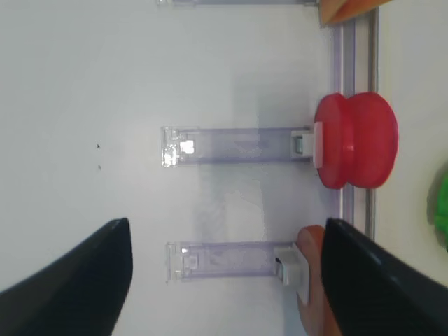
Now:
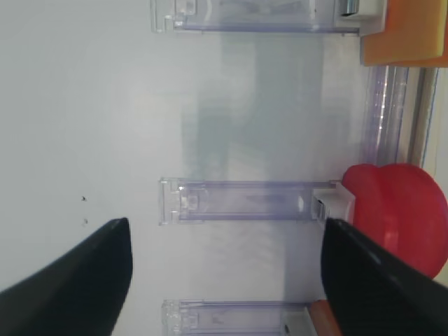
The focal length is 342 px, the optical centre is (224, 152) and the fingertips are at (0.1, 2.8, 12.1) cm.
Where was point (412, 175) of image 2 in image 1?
[370, 100]
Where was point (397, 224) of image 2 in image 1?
[356, 138]
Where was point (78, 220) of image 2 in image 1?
[93, 165]
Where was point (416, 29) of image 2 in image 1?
out of view
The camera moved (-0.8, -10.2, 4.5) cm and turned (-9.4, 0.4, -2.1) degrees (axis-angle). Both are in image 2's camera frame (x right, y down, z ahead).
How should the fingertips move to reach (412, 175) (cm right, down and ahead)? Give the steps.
In image 1: (370, 100)
Lens distortion: small
With the camera's turn undone = (370, 100) rotated by (9.4, -0.4, 2.1) degrees = (376, 46)
Shift in y = 46 - 175 = -129 px
Pixels from centre = 46 - 152 = -106 px
Depth = (focal length × move down - pixels from centre × move ahead) / shift = (342 × (-10.2) - (-106) × 4.5) / (-129) = (-3488.4 - (-477)) / (-129) = -3011.4 / (-129) = 23.3 cm
Right of the camera = (x - centre x) × depth / focal length = (412 - 224) × 23.3 / 342 = 12.8 cm
Down from the camera = (y - centre y) × depth / focal length = (175 - 152) × 23.3 / 342 = 1.6 cm
From the fingertips = (right, down, depth) - fingertips = (12.8, 1.6, 23.3) - (0.1, 2.8, 12.1) = (12.7, -1.2, 11.2) cm
Is that point where the fingertips would close? no
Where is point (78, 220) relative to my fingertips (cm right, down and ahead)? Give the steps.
In image 1: (93, 165)
Lens distortion: small
With the camera's turn undone = (93, 165) rotated by (9.4, -0.4, 2.1) degrees = (90, 104)
Shift in y = 104 - 220 = -116 px
Pixels from centre = 104 - 152 = -48 px
Depth = (focal length × move down - pixels from centre × move ahead) / shift = (342 × (-10.2) - (-48) × 4.5) / (-116) = (-3488.4 - (-216)) / (-116) = -3272.4 / (-116) = 28.2 cm
Right of the camera = (x - centre x) × depth / focal length = (78 - 224) × 28.2 / 342 = -12.0 cm
Down from the camera = (y - centre y) × depth / focal length = (220 - 152) × 28.2 / 342 = 5.6 cm
From the fingertips = (right, down, depth) - fingertips = (-12.0, 5.6, 28.2) - (0.1, 2.8, 12.1) = (-12.1, 2.8, 16.1) cm
Is that point where the fingertips would close? no
